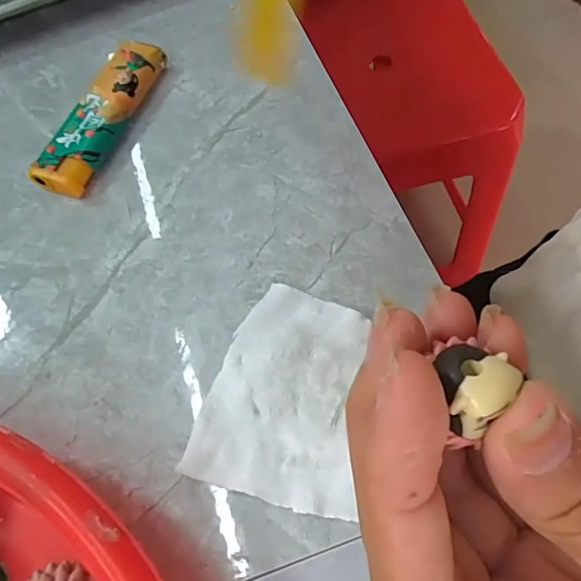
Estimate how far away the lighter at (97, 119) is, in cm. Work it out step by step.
Edges: (146, 44), (50, 191)
True size ≈ 7.3 cm
Size in pixels = √((146 − 50)² + (191 − 44)²) = 176 px
Focal length ≈ 480 px
Depth = focal length × true size / size in pixels = 480 × 7.3 / 176 = 19.9 cm
